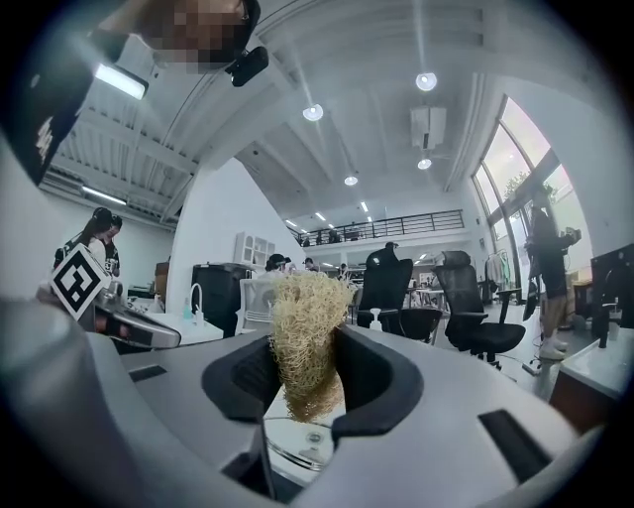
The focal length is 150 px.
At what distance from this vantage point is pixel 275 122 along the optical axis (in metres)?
1.176

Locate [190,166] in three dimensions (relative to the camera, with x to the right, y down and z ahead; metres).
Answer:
(-1.879, -1.306, 1.733)

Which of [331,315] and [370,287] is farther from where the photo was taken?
[370,287]

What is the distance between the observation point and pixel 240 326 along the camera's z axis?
1.172 m

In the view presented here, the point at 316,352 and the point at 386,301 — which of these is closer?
the point at 316,352

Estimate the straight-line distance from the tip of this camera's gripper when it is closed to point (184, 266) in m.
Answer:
1.941

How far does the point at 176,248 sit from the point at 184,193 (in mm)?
1587

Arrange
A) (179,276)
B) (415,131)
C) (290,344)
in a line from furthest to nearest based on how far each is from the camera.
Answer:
(415,131) > (179,276) > (290,344)

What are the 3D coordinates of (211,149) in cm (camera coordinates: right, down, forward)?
(-134.5, -134.6, 152.8)

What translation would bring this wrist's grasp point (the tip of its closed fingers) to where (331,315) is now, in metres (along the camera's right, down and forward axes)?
(0.018, -0.013, -0.016)

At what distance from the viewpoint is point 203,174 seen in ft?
5.304

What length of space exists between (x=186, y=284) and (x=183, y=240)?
0.496 metres

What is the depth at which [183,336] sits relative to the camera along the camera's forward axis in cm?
68.6

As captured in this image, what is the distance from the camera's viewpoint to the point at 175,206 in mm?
2552

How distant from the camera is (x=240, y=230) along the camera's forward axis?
306.4 centimetres

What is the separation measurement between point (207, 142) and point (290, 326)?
252.9 cm

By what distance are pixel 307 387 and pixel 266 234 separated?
3920mm

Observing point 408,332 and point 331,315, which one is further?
point 408,332

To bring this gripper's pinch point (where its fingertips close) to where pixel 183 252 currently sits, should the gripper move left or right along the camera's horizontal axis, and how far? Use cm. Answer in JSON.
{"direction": "left", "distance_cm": 146.5}

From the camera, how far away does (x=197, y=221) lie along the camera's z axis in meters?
1.571

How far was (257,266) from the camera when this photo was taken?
3180mm

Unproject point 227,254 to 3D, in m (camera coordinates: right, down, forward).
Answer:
(-1.707, 0.052, 2.740)

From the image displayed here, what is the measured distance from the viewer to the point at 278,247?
4.123 metres

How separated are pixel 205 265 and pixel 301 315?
69.96 inches

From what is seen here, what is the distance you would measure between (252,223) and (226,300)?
2367 millimetres

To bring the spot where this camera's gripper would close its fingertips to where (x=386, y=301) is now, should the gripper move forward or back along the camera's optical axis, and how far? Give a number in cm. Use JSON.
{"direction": "forward", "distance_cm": 90.8}

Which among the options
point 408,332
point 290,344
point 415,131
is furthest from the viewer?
point 415,131
